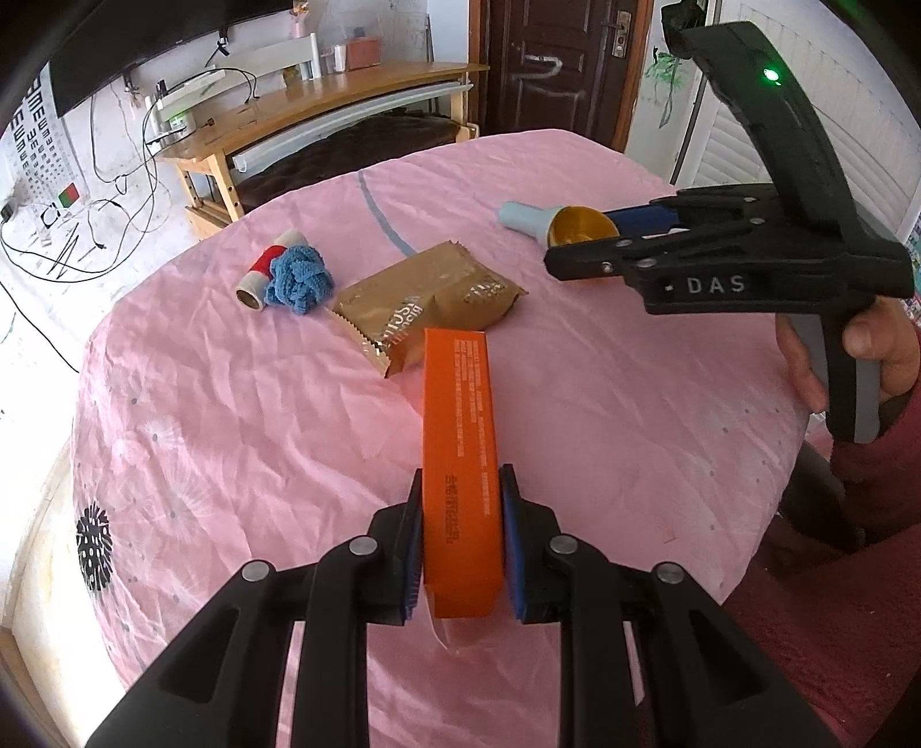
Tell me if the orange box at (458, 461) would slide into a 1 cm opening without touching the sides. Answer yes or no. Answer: no
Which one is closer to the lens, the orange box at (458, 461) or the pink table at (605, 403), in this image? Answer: the orange box
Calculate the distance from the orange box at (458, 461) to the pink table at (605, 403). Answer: 8 cm
